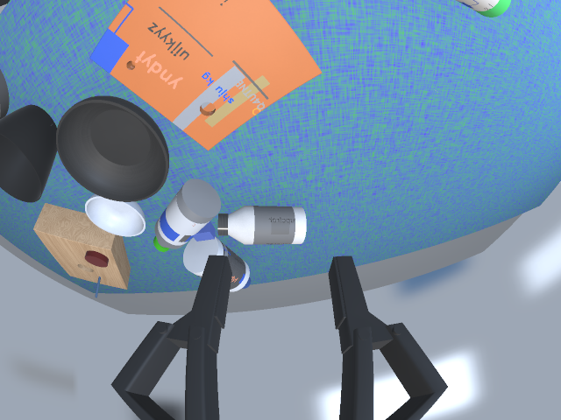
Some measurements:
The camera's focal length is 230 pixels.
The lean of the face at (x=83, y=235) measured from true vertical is 0°.
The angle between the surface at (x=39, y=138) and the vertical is 13°.
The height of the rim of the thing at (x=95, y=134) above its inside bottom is 32 millimetres.
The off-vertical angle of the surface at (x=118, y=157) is 90°.
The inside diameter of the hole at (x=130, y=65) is 6 millimetres.
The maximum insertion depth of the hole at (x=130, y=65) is 7 millimetres.
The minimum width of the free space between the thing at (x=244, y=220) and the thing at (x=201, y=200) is 11 millimetres.
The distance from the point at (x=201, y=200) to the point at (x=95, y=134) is 146 millimetres.
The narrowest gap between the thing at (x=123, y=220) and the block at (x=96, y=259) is 5 millimetres.
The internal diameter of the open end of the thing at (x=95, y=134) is 127 millimetres.
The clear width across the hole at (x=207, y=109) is 9 millimetres.
